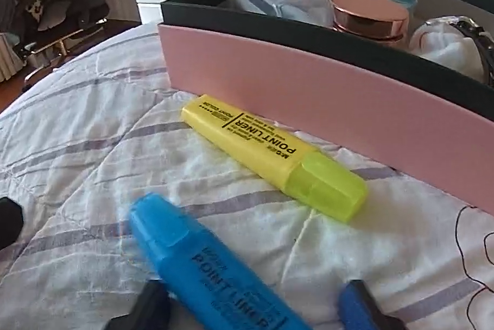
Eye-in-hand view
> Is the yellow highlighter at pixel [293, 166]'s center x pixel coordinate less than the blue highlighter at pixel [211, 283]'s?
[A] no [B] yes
A
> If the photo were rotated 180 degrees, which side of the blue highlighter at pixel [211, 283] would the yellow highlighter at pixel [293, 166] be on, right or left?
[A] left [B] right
A
